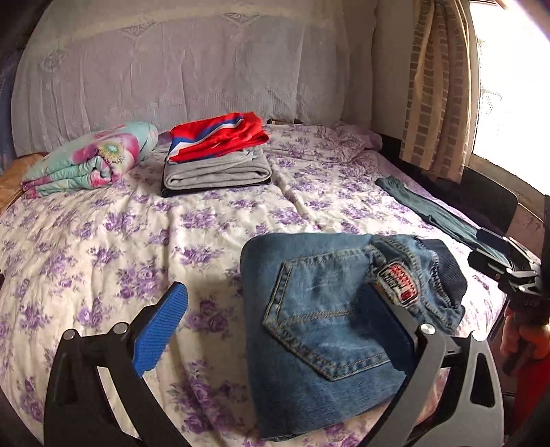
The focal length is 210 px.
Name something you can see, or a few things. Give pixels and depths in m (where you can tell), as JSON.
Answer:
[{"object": "rolled floral blanket", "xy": [93, 158]}, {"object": "floral bed sheet", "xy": [120, 248], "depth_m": 0.252}]

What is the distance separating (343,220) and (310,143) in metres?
0.532

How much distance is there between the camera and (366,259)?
0.182 m

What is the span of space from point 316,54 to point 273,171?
64.6 centimetres

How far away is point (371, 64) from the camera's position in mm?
796

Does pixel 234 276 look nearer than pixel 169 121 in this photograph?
Yes

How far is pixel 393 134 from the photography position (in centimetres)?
85.1

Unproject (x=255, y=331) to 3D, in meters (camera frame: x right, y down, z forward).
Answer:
(-0.013, 0.075, 0.137)

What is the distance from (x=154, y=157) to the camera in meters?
0.639

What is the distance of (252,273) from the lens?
0.176 meters

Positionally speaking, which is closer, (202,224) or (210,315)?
(210,315)

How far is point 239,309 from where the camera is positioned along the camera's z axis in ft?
0.649

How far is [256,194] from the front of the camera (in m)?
0.448

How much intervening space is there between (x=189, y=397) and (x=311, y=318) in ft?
0.378

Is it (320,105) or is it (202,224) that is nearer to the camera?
(202,224)

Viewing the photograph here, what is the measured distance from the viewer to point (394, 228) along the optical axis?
14.72 inches

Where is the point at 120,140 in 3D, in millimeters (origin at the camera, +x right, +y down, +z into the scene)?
(-437, -244, 454)

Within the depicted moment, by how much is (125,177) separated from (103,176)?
0.065 meters
